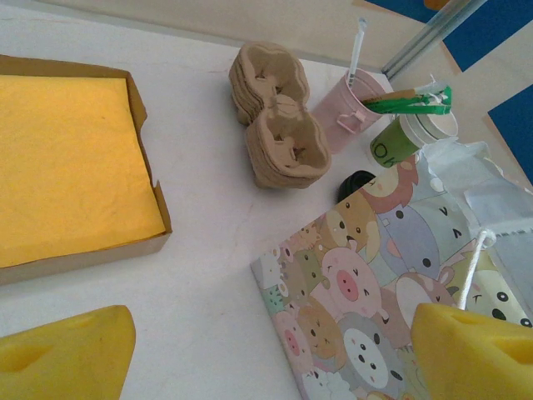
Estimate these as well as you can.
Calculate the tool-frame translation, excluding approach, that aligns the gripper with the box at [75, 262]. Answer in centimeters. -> Left: 17.8 centimeters and down: 10.8 centimeters
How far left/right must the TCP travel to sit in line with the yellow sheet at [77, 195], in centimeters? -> Left: 19.4 centimeters
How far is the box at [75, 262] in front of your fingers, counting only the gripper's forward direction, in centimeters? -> About 17.2 centimeters
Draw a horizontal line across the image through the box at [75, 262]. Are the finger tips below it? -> Yes
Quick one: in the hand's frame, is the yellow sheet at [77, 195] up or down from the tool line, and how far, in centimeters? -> Down: 6.6 centimeters
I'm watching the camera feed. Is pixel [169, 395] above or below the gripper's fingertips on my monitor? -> Below
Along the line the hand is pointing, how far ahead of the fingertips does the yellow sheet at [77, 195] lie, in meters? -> About 0.226 meters
